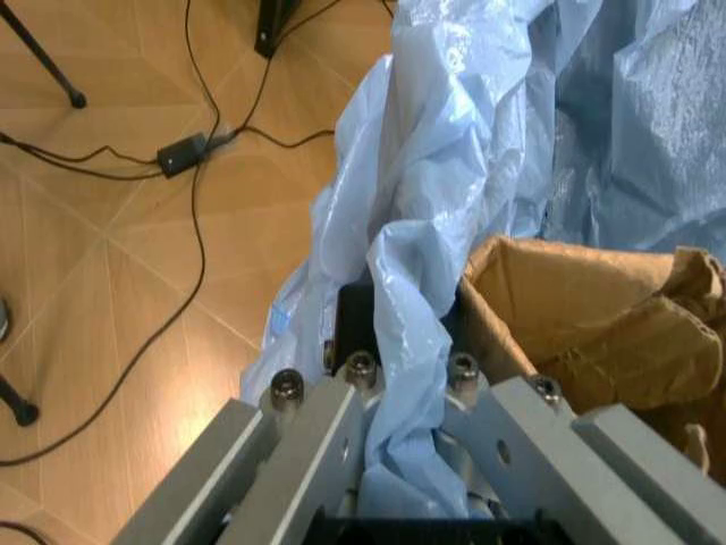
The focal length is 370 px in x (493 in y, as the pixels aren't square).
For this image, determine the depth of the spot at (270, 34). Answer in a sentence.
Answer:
Its depth is about 111.2 cm.
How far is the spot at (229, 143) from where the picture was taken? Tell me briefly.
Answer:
About 103.6 cm from the camera.
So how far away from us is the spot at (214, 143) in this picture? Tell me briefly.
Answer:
Roughly 101.0 cm.
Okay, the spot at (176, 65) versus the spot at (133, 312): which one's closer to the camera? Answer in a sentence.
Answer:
The spot at (133, 312) is the nearer one.
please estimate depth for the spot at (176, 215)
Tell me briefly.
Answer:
Approximately 91.8 cm.
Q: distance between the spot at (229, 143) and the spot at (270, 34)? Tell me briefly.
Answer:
Approximately 29.6 cm.
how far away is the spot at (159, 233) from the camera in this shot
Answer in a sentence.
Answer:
I'd estimate 89.0 cm.
